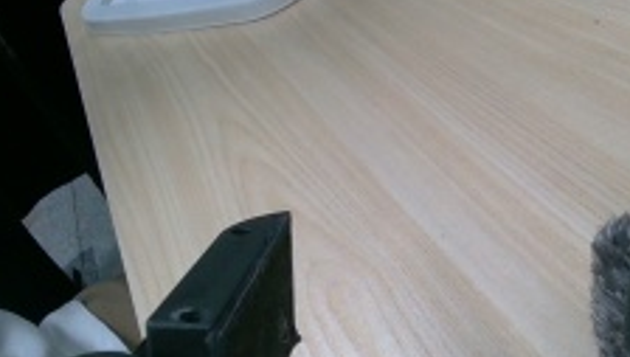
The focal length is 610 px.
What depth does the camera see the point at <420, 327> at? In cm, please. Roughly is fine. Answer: 17 cm.
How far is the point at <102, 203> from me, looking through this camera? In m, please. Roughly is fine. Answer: 1.72 m.
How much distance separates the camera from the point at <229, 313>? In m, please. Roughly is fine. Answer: 0.07 m.
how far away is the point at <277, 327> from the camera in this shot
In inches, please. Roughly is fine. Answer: 3 in.
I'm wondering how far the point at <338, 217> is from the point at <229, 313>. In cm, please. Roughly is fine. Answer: 15 cm.
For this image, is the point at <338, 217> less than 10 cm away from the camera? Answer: No.
